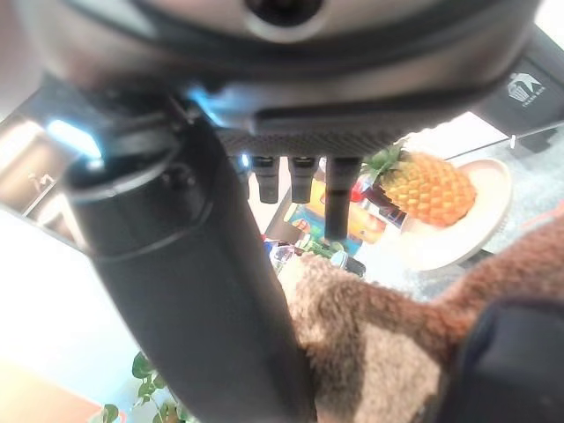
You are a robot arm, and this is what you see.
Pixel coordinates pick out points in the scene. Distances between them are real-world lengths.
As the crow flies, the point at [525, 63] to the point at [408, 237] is 54.0 centimeters.
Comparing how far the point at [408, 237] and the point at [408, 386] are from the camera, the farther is the point at [408, 237].
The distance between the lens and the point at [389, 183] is 38.2 centimeters.
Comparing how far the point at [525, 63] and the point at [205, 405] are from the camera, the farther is the point at [525, 63].
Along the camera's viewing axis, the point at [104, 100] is 5.1 centimeters out.
